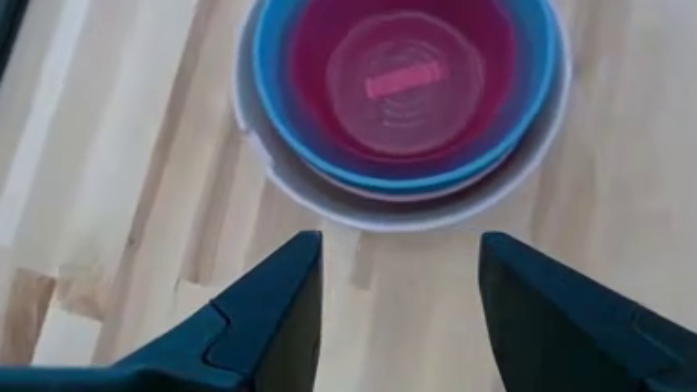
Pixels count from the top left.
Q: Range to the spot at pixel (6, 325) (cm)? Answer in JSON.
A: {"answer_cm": 42.4}
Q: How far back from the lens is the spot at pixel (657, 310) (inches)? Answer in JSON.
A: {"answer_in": 14.7}
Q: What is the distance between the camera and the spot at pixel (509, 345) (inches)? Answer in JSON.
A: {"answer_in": 3.7}
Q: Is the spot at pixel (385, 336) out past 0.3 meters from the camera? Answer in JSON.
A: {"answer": true}
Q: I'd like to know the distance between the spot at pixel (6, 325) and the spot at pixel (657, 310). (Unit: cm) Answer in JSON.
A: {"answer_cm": 44.0}
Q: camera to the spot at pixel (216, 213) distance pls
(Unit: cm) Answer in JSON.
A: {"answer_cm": 41.6}
